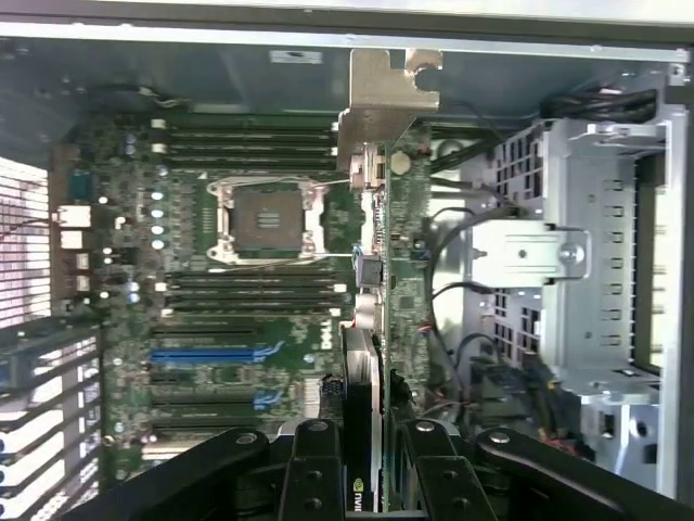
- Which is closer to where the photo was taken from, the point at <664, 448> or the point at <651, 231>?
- The point at <664, 448>
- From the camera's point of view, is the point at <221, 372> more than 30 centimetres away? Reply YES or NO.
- YES
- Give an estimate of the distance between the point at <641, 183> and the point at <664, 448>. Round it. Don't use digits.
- Eighteen centimetres
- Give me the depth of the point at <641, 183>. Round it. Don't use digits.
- Thirty-one centimetres
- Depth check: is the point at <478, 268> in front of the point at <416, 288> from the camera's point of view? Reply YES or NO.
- YES
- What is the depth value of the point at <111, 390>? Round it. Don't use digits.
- Thirty-seven centimetres
